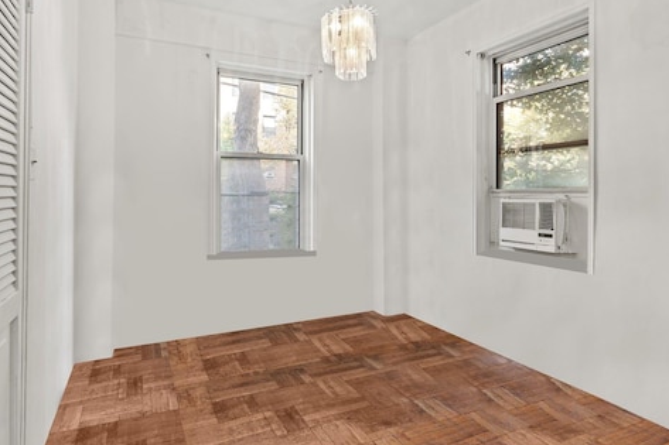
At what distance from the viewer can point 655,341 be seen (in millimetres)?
2167

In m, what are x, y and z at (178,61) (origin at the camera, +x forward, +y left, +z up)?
(3.20, 1.13, 1.18)

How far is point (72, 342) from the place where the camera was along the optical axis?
9.25 feet

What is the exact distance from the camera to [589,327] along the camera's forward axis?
2.47 m

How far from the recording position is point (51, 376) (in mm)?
2108

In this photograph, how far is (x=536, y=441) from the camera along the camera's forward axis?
6.65ft

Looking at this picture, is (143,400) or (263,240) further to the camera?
(263,240)

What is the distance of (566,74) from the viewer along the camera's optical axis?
2697 millimetres

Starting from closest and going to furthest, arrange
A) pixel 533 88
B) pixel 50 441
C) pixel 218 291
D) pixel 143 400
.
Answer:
pixel 50 441, pixel 143 400, pixel 533 88, pixel 218 291

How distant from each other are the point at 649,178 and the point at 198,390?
2546 mm

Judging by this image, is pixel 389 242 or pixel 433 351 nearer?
pixel 433 351

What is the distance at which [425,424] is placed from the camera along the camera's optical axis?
85.9 inches

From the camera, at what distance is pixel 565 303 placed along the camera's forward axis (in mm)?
2602

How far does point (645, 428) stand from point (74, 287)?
316 cm

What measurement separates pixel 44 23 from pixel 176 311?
2.13 metres

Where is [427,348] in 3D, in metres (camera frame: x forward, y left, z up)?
(3.18, -0.65, -0.86)

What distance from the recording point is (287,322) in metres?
3.69

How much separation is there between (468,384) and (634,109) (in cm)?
169

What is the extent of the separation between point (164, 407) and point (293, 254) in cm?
160

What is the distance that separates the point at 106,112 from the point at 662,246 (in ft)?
10.4

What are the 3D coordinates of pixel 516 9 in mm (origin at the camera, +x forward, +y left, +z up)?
(2813, -1178, 1380)

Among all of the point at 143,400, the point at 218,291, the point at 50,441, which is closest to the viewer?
the point at 50,441

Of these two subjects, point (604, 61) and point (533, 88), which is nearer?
point (604, 61)
